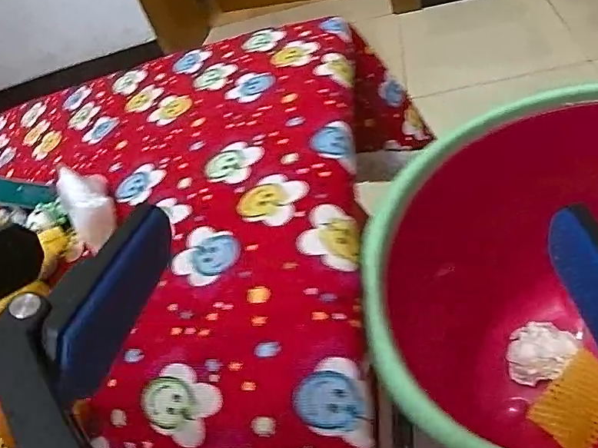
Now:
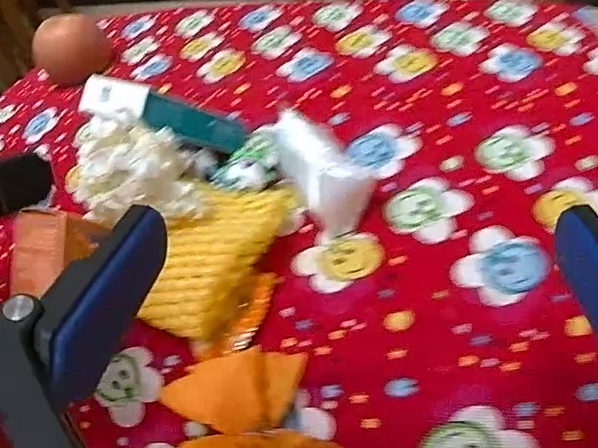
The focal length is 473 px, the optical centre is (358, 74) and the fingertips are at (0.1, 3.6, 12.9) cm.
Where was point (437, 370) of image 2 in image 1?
[156, 340]
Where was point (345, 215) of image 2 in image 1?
[100, 236]
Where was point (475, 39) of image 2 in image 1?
[227, 73]
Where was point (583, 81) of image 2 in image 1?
[308, 86]
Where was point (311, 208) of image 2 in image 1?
[81, 236]
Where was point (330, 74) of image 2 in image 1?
[116, 132]
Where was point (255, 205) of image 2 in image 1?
[44, 240]
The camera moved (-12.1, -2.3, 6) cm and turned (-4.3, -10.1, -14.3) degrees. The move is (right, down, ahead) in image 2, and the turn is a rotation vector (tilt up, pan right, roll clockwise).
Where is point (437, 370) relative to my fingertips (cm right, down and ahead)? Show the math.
Match in image 1: (156, 340)
Lens distortion: too large to triangulate
Depth by eye ≈ 15.4 cm
Right of the camera ≈ 3.1 cm
Down from the camera ≈ 11.4 cm
Offset = (right, down, depth) − fingertips = (3.1, 11.4, 15.4) − (0.1, 3.6, 12.9) = (3.0, 7.8, 2.5) cm
Would closing now pinch that exact spot? no
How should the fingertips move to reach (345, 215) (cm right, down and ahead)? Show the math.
Match in image 1: (100, 236)
Lens distortion: too large to triangulate
Depth by eye ≈ 21.3 cm
Right of the camera ≈ -0.6 cm
Down from the camera ≈ 6.5 cm
Offset = (right, down, depth) − fingertips = (-0.6, 6.5, 21.3) − (0.1, 3.6, 12.9) = (-0.7, 2.9, 8.4) cm
Would closing now pinch that exact spot? no
